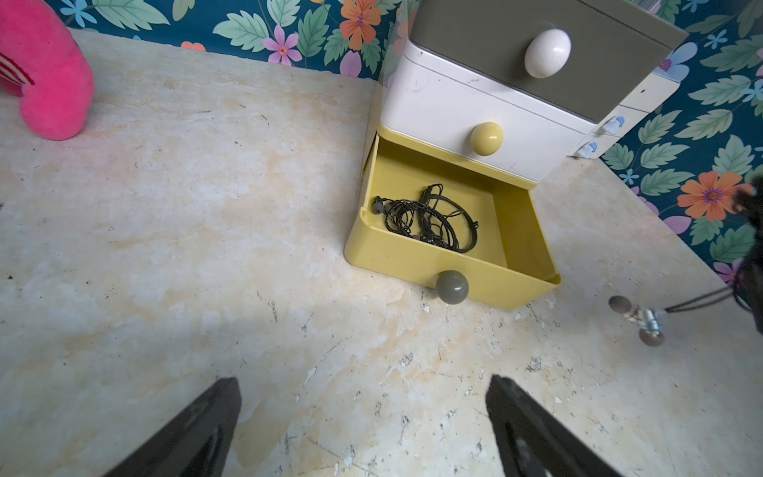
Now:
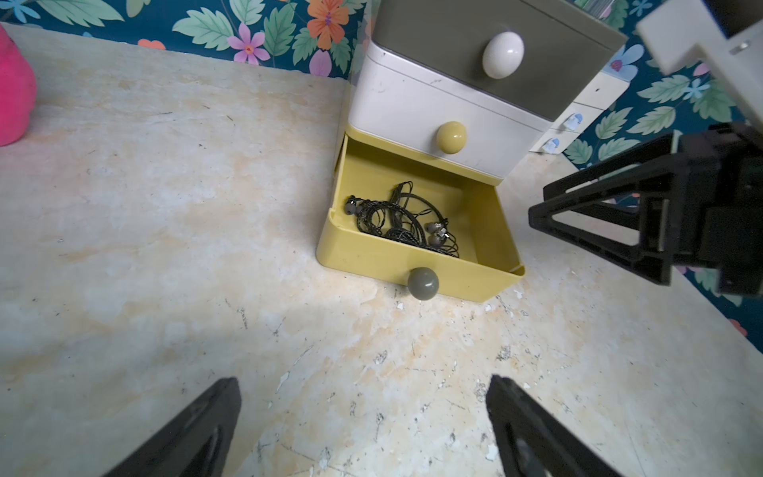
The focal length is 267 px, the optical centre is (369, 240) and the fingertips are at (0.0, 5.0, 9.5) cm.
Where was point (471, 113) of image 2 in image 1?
[508, 113]
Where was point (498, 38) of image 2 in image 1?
[543, 36]
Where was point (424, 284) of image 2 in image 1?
[453, 288]
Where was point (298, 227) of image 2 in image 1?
[327, 225]
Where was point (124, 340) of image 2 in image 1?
[164, 325]
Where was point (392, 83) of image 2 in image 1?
[428, 83]
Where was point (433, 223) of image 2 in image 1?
[462, 226]
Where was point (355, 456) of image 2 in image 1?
[379, 457]
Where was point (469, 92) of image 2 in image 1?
[507, 92]
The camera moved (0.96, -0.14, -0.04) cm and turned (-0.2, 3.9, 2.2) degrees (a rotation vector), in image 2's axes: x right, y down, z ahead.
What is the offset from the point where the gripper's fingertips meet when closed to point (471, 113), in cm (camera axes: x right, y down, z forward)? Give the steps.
Match in image 1: (508, 113)
Lens distortion: small
With the camera's turn undone = (508, 113) rotated by (0.2, -3.9, -2.2) degrees = (481, 111)
Disparity in x = 481 - 471 = 10 px
Pixels from centre = 481 - 369 = 112 px
Depth = (focal length · move right - pixels from centre · move ahead) / disparity = (267 · 0.96 - 112 · (-0.04)) / 10 = (256.32 - (-4.48)) / 10 = 260.8 / 10 = 26.1 cm
Right of the camera ≈ 10.0 cm
Down from the camera ≈ -11.7 cm
Offset = (right, down, depth) - fingertips = (10.0, -11.7, 26.1) - (0.0, 5.0, 9.5) = (10.0, -16.7, 16.6) cm
Between the fingers? no
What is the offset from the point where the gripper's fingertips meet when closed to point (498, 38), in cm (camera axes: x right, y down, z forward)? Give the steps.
Match in image 1: (543, 36)
Lens distortion: small
With the camera's turn undone = (543, 36) rotated by (0.2, -3.9, -2.2) degrees = (511, 37)
Disparity in x = 511 - 498 = 13 px
Pixels from centre = 511 - 369 = 142 px
Depth = (focal length · move right - pixels from centre · move ahead) / disparity = (267 · 0.96 - 142 · (-0.04)) / 13 = (256.32 - (-5.68)) / 13 = 262 / 13 = 20.2 cm
Right of the camera ≈ 9.8 cm
Down from the camera ≈ -14.4 cm
Offset = (right, down, depth) - fingertips = (9.8, -14.4, 20.2) - (0.0, 5.0, 9.5) = (9.8, -19.4, 10.7) cm
Between the fingers? no
